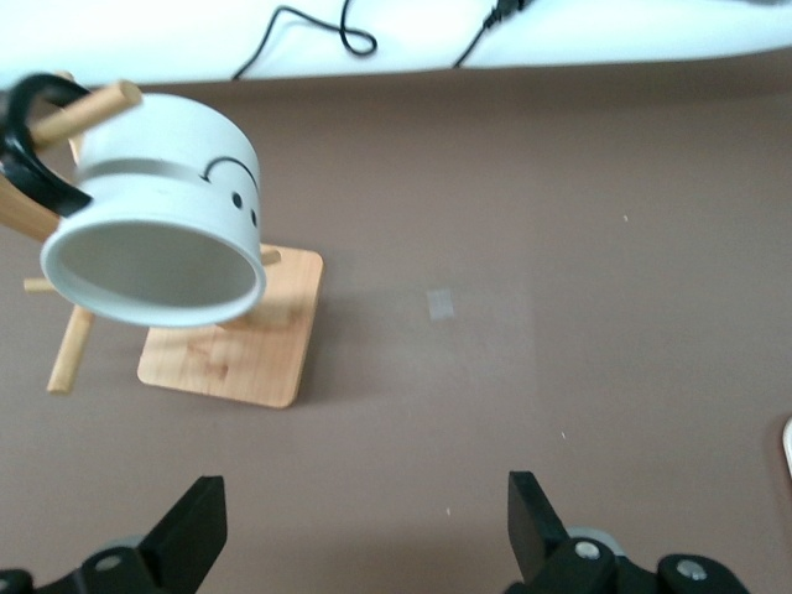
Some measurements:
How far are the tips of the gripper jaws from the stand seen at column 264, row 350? Measured from the fingertips, the stand seen at column 264, row 350 is 332 mm away.
